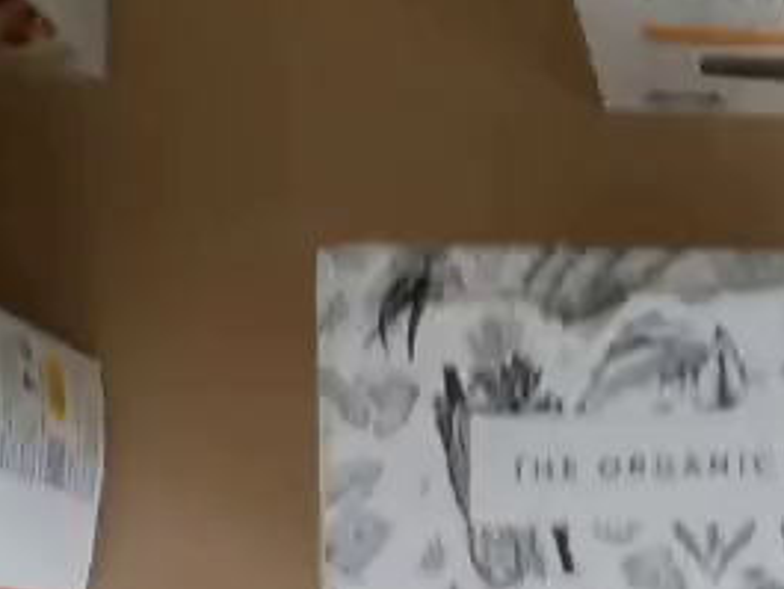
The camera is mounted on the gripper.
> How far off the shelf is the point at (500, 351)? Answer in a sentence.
Its height is 0.186 meters.
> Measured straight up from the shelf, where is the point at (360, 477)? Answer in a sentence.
It's 0.184 meters up.
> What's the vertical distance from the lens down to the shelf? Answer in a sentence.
It's 0.419 meters up.
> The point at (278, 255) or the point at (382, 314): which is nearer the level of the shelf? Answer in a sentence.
It's the point at (278, 255).
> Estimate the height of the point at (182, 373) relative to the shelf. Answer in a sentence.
Its height is 0.000 meters.
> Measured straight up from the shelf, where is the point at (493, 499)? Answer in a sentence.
It's 0.185 meters up.
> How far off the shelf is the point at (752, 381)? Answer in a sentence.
Its height is 0.189 meters.
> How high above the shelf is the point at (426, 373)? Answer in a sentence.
Its height is 0.185 meters.
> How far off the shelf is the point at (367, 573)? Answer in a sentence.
Its height is 0.183 meters.
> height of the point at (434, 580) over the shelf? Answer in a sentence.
Its height is 0.184 meters.
